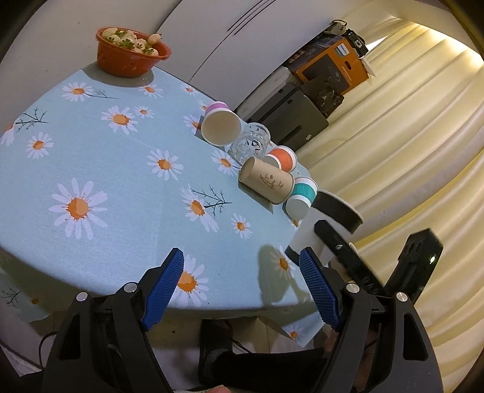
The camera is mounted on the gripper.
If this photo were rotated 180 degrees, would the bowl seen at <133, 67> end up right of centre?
yes

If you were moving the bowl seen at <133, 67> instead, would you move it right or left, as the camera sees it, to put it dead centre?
right

